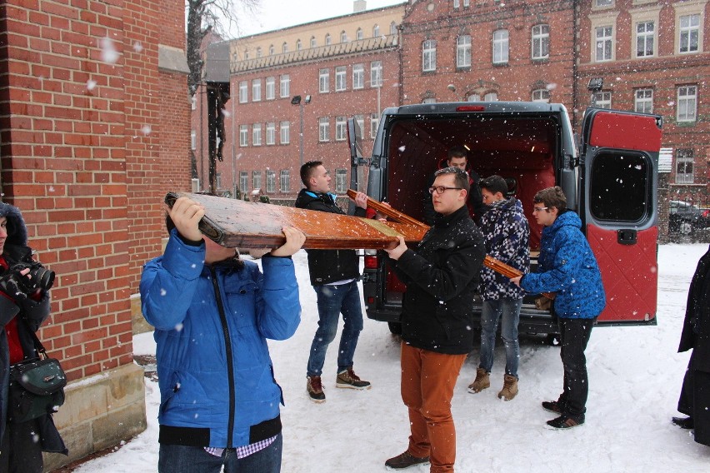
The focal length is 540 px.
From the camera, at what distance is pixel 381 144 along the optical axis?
18.0 ft

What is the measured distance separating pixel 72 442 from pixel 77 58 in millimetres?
2374

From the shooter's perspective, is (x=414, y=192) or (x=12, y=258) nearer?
(x=12, y=258)

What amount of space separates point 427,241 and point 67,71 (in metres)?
2.41

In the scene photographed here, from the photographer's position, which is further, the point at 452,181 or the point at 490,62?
the point at 490,62

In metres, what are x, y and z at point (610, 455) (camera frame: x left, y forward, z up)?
(-1.71, 3.63, -1.46)

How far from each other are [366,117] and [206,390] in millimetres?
37173

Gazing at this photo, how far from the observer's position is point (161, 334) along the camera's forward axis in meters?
2.02

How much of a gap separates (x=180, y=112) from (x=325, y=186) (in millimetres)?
5168

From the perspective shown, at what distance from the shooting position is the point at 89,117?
344 centimetres

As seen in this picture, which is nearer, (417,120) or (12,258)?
(12,258)

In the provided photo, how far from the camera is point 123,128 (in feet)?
12.2

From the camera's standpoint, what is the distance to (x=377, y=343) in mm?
6402

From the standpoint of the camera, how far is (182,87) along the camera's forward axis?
28.9 ft

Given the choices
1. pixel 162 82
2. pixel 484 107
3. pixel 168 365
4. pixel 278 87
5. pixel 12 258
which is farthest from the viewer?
pixel 278 87

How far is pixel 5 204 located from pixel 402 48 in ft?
117

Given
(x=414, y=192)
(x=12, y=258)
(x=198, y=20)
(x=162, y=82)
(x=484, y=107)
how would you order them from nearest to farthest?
(x=12, y=258) < (x=484, y=107) < (x=414, y=192) < (x=162, y=82) < (x=198, y=20)

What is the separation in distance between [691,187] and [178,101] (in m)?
28.3

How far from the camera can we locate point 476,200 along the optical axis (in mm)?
5230

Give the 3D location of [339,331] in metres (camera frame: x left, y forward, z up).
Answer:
(0.21, 7.39, -1.29)

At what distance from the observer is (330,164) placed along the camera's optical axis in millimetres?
39312

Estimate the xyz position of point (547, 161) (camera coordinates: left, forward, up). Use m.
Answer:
(-3.11, 8.79, 1.21)

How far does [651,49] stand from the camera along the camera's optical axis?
1172 inches
